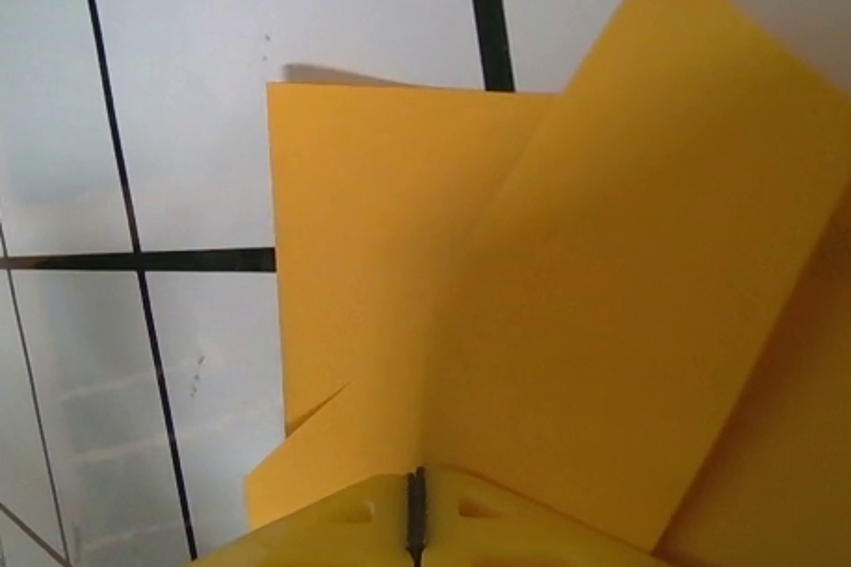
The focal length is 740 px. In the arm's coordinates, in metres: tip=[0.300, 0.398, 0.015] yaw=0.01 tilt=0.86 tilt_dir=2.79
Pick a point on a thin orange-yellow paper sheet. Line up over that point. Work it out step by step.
Thin orange-yellow paper sheet: pixel (612, 296)
Going straight down, the gripper lands at: (437, 505)
Gap right in the image ≈ 0.027 m
Gap up in the image ≈ 0.034 m
Image right, in the arm's axes = (cos(yaw), sin(yaw)) = (cos(0.01), sin(0.01)) = (1.000, 0.010)
Image up, in the arm's axes = (-sin(yaw), cos(yaw)) = (-0.010, 1.000)
Move = gap right * image right + gap up * image up = 0.027 * (1.000, 0.010) + 0.034 * (-0.010, 1.000) = (0.027, 0.034) m
New position = tip + move = (0.300, 0.398) + (0.027, 0.034) = (0.327, 0.432) m
Distance to move = sqrt(0.027^2 + 0.034^2) = 0.043 m
Lined up to begin with (within 0.02 m)? 0.043 >= 0.02, so no
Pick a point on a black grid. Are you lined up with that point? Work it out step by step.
Black grid: pixel (257, 259)
Going straight down, the gripper lands at: (437, 505)
Gap right in the image ≈ -0.039 m
Gap up in the image ≈ 0.027 m
Image right, in the arm's axes = (cos(yaw), sin(yaw)) = (cos(0.01), sin(0.01)) = (1.000, 0.010)
Image up, in the arm's axes = (-sin(yaw), cos(yaw)) = (-0.010, 1.000)
Move = gap right * image right + gap up * image up = -0.039 * (1.000, 0.010) + 0.027 * (-0.010, 1.000) = (-0.039, 0.027) m
New position = tip + move = (0.300, 0.398) + (-0.039, 0.027) = (0.261, 0.425) m
Distance to move = sqrt((-0.039)^2 + 0.027^2) = 0.047 m
Lined up (within 0.02 m)? 0.047 >= 0.02, so no
